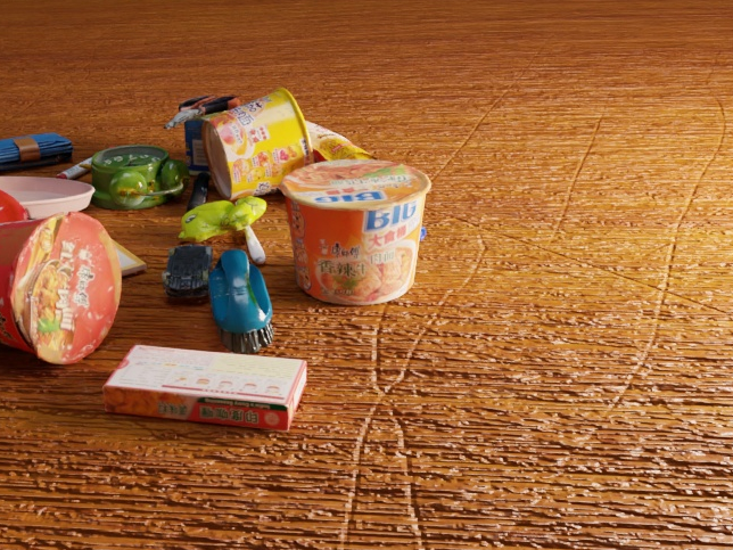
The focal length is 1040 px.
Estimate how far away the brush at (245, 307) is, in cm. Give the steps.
Edge pixels: (230, 249), (250, 353)
Actual span across the view ≈ 10.0 cm
Apparent span = √((250 - 230)² + (353 - 249)²) = 106 px
Depth = focal length × actual span / apparent span = 1040 × 10.0 / 106 = 98.1 cm
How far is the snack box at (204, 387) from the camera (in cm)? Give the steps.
Edge pixels: (107, 379), (300, 399)
Actual span across the view ≈ 16.2 cm
Apparent span = √((300 - 107)² + (399 - 379)²) = 194 px
Depth = focal length × actual span / apparent span = 1040 × 16.2 / 194 = 86.8 cm
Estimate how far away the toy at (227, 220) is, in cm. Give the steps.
Edge pixels: (181, 228), (266, 204)
Actual span across the view ≈ 10.4 cm
Apparent span = √((266 - 181)² + (228 - 204)²) = 88 px
Depth = focal length × actual span / apparent span = 1040 × 10.4 / 88 = 122.9 cm
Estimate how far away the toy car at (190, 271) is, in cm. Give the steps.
Edge pixels: (187, 243), (187, 299)
Actual span across the view ≈ 5.8 cm
Apparent span = 299 - 243 = 56 px
Depth = focal length × actual span / apparent span = 1040 × 5.8 / 56 = 107.7 cm
